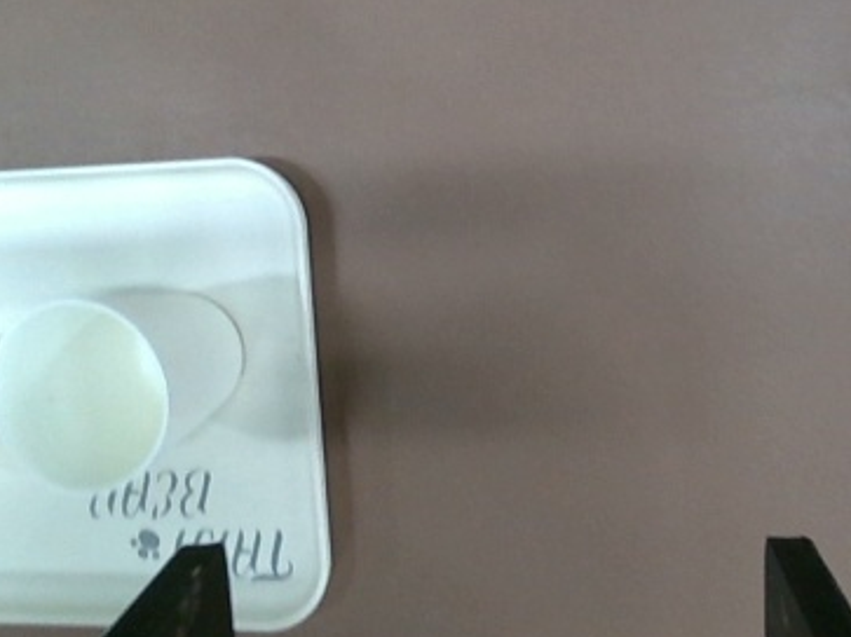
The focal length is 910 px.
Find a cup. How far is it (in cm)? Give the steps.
Location: (99, 382)
Edge pixels: (107, 298), (126, 480)
Apparent size = √((126 − 107)² + (480 − 298)²) = 183 px
Real size ≈ 7.1 cm
Depth = focal length × real size ÷ apparent size = 910 × 7.1 ÷ 183 = 35.3 cm
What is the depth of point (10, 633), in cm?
45.6
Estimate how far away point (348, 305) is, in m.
0.416
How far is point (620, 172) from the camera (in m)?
0.394
